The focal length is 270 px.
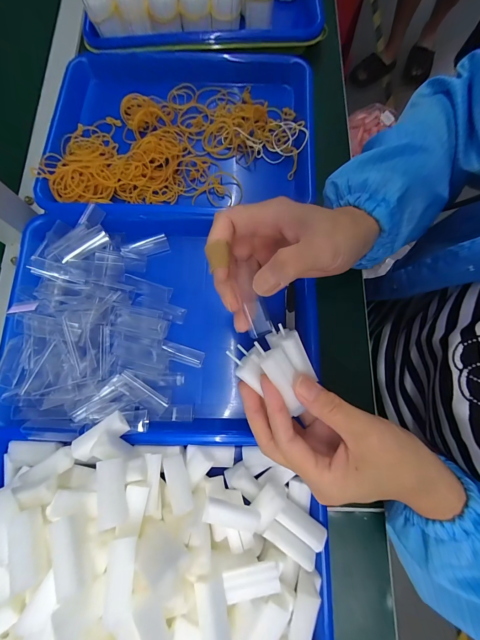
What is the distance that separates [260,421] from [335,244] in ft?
0.471

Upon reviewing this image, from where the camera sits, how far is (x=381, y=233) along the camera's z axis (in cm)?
22.3

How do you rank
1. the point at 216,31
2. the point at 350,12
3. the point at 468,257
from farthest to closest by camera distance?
the point at 350,12, the point at 216,31, the point at 468,257

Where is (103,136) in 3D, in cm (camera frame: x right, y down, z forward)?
(-18.1, -24.0, 35.6)

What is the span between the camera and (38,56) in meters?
1.309

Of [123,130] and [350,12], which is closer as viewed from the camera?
[123,130]

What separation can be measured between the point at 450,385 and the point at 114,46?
55.5 centimetres

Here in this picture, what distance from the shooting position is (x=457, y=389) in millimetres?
213

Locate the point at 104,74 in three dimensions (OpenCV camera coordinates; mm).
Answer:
(-188, -338, 375)

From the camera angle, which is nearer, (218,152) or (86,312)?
(86,312)

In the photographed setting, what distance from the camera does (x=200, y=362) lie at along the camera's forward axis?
11.67 inches

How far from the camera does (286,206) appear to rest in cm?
19.9

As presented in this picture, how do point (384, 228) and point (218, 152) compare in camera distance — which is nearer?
point (384, 228)

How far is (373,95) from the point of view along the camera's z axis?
1.291m

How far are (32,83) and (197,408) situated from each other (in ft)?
6.583

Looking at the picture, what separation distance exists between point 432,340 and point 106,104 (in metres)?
0.532

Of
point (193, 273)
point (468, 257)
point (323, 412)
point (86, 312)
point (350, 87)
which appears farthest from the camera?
point (350, 87)

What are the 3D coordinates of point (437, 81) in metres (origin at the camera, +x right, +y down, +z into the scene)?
(0.189, -0.228, 0.268)

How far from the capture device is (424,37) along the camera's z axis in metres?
1.242

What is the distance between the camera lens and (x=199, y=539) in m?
0.206

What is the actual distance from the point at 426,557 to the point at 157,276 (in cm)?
34.7

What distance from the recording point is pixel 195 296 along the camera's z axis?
0.320 m

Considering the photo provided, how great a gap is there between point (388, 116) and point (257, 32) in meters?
0.752
